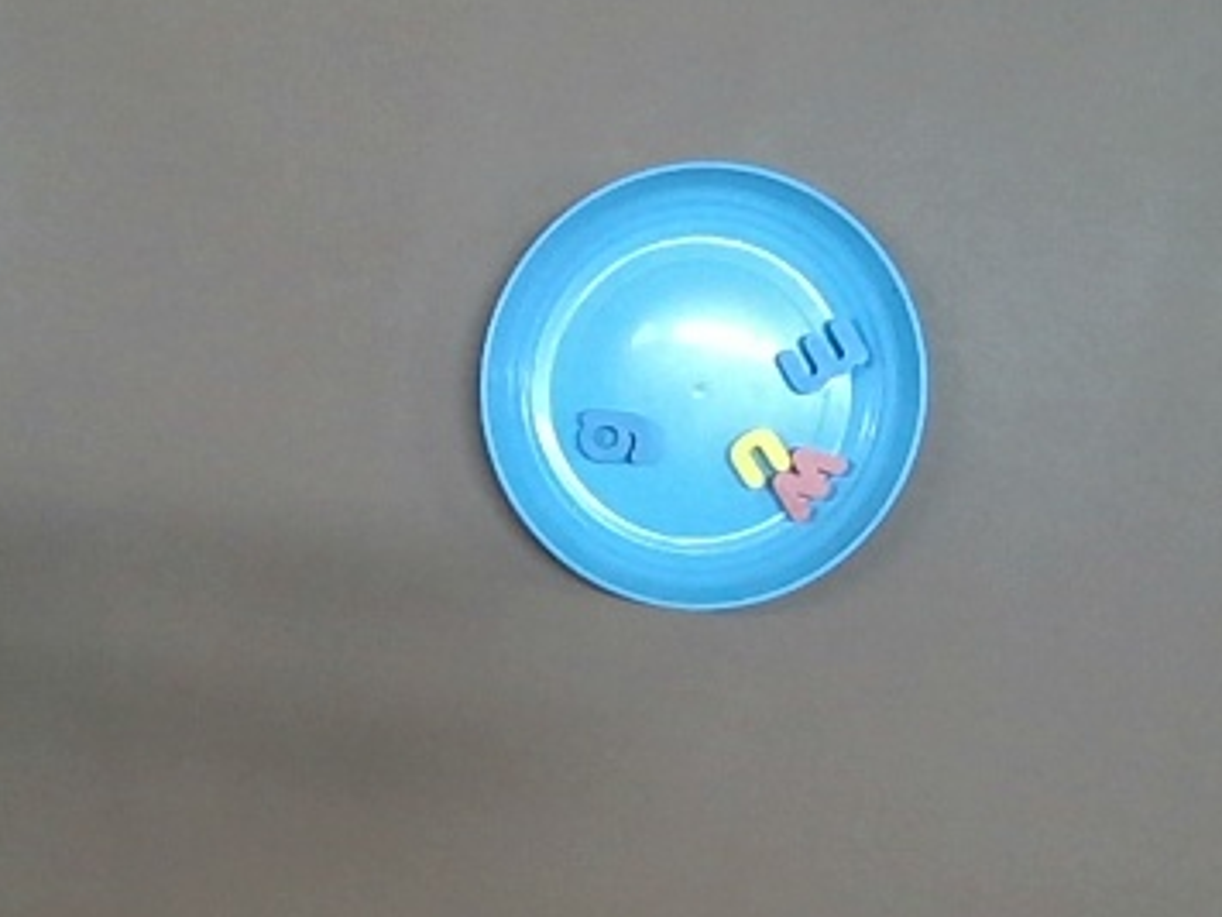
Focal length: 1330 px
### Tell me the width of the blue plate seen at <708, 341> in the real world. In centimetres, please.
I'd say 19.7 centimetres.

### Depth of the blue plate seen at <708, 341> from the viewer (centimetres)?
About 60.5 centimetres.

